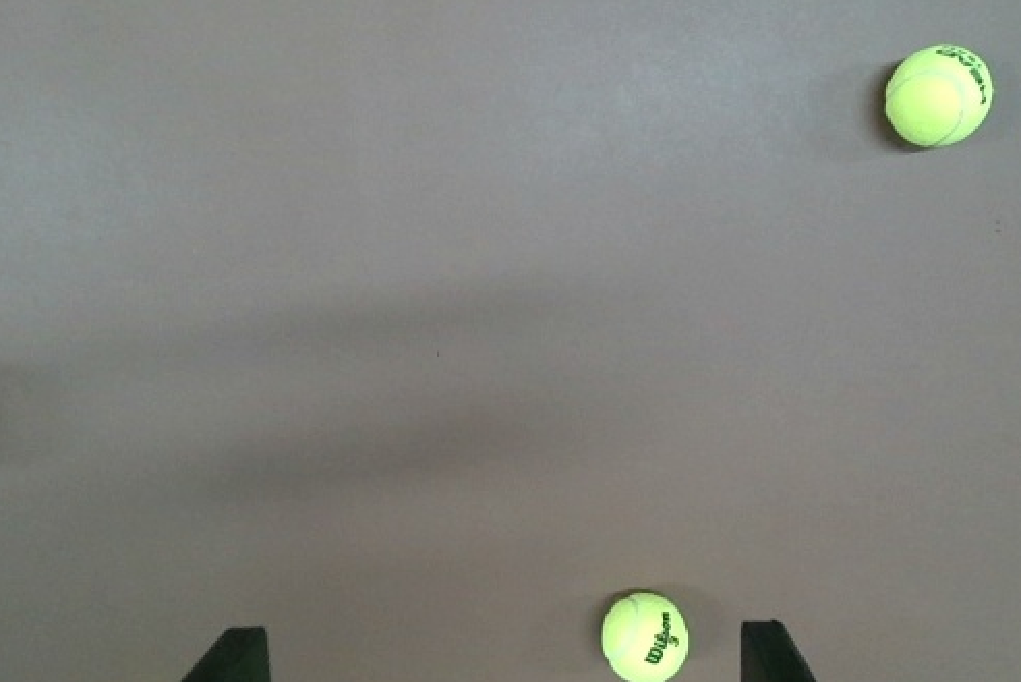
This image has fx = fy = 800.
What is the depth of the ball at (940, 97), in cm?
51.8
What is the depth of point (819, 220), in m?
0.599
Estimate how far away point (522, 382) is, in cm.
62.5
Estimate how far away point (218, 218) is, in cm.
59.9
